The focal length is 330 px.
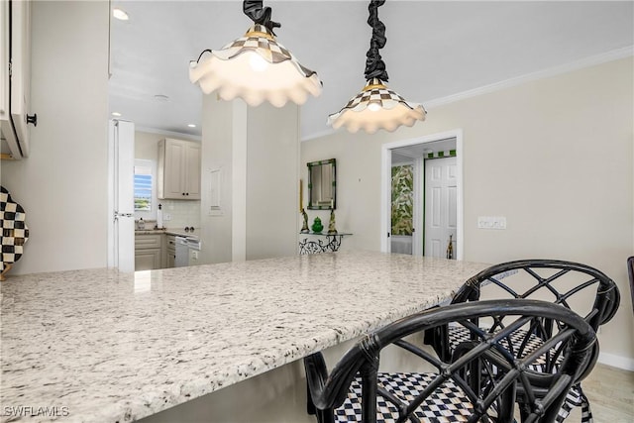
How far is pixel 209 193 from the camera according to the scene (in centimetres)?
295

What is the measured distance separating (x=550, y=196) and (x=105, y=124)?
329 centimetres

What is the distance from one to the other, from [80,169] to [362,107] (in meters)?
1.29

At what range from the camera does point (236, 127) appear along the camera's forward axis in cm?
265

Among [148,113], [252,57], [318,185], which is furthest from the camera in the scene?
[318,185]

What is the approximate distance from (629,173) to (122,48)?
13.3ft

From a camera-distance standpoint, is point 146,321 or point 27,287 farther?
point 27,287

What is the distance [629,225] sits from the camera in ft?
8.08

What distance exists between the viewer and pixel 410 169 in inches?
223

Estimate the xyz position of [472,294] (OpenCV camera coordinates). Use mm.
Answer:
(501, 269, 1054)

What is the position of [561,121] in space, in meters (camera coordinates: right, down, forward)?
(2.10, -0.77, 2.80)

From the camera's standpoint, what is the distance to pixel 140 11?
211 centimetres

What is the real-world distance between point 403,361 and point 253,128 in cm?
210

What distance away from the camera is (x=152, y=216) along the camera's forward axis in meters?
5.21

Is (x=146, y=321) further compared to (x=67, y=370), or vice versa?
(x=146, y=321)

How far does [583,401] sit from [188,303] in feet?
4.00

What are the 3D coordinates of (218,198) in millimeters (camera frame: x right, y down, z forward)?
(-854, -112, 2824)

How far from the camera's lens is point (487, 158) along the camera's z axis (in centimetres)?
324

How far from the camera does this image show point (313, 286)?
1.11 metres

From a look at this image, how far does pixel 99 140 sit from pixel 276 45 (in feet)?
3.01

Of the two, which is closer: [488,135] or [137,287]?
[137,287]

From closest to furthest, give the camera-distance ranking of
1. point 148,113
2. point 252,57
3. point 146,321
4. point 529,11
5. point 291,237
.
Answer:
point 146,321
point 252,57
point 529,11
point 291,237
point 148,113

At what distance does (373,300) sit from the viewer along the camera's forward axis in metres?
0.93
